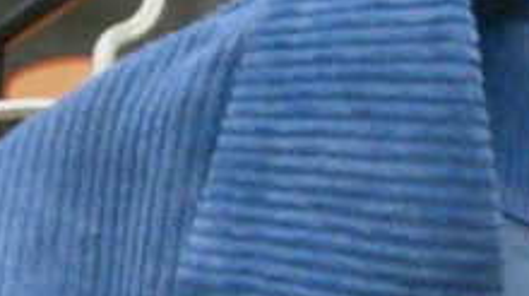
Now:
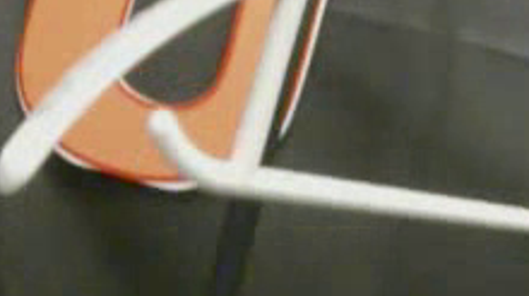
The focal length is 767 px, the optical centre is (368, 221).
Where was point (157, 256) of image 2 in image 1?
out of view
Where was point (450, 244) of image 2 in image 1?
out of view
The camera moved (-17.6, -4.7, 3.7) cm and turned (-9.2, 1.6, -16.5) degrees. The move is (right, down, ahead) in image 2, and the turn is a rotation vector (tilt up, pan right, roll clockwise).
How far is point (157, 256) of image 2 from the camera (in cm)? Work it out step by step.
Same point in image 1: out of view, so can't triangulate
Depth ≈ 61.6 cm
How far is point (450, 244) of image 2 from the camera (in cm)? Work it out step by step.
Same point in image 1: out of view, so can't triangulate
Depth ≈ 55.2 cm
